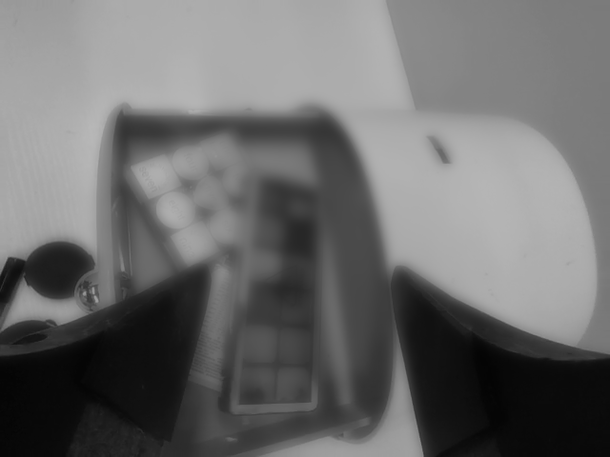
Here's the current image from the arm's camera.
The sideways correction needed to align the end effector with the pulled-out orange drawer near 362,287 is 1.5 inches right.
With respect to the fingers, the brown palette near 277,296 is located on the left.
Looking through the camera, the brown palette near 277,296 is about 7.8 inches away.
